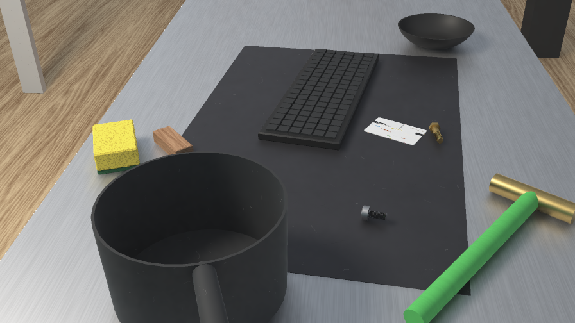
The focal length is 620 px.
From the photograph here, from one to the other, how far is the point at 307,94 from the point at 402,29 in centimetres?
35.6

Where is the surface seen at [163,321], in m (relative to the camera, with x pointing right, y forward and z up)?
(-0.119, 0.598, -0.154)

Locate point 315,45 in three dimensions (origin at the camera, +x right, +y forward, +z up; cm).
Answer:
(5.9, 130.5, 24.3)

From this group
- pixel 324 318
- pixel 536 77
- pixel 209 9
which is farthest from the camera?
pixel 209 9

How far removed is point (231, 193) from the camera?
744 mm

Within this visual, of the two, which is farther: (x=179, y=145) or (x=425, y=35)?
(x=425, y=35)

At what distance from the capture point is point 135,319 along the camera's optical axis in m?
0.616

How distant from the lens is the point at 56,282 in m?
0.708

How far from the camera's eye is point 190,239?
762 mm

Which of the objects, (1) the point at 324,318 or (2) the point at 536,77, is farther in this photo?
(2) the point at 536,77

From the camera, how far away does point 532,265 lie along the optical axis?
2.358 ft

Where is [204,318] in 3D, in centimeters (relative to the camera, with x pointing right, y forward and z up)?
(-6.5, 48.8, -12.3)

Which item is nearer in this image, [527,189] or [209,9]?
[527,189]

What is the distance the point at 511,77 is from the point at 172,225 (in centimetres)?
72.0

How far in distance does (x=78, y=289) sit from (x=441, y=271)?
411 mm

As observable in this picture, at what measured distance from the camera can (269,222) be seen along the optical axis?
0.723 m

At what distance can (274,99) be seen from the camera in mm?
1092

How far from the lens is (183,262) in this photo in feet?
2.384

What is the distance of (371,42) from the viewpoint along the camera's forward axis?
131.5 centimetres

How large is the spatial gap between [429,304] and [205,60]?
77.1cm

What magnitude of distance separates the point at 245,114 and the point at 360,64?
27.0cm

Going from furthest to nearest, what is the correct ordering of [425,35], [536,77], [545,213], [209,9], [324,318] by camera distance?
[209,9], [425,35], [536,77], [545,213], [324,318]

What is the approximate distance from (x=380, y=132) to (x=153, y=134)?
0.356m
